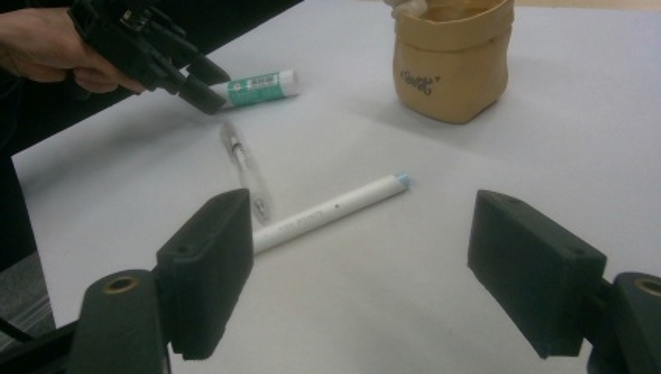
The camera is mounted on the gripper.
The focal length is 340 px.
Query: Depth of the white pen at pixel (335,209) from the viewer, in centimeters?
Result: It's 20.9 cm away.
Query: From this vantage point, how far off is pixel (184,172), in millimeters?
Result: 298 mm from the camera.
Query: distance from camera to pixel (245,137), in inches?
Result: Close to 12.4 in.
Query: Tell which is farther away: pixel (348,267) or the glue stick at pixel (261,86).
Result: The glue stick at pixel (261,86) is further.
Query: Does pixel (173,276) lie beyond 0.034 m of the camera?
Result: yes
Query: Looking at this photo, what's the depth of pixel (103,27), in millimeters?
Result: Maybe 269 mm.
